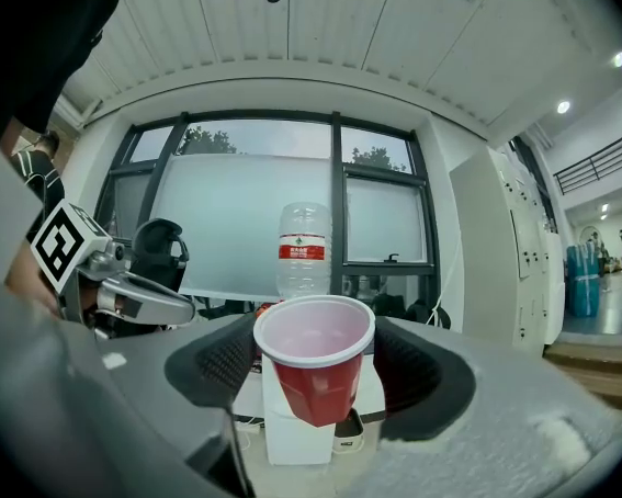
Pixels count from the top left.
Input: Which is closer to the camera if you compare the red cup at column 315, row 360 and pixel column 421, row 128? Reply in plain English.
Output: Of the red cup at column 315, row 360 and pixel column 421, row 128, the lower depth value goes to the red cup at column 315, row 360.
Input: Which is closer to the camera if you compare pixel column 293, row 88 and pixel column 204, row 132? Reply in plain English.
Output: Of pixel column 293, row 88 and pixel column 204, row 132, the lower depth value goes to pixel column 293, row 88.
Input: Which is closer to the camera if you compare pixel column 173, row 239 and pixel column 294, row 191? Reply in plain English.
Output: Of pixel column 173, row 239 and pixel column 294, row 191, the lower depth value goes to pixel column 173, row 239.
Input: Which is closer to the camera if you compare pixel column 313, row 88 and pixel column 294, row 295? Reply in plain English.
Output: Of pixel column 313, row 88 and pixel column 294, row 295, the lower depth value goes to pixel column 294, row 295.
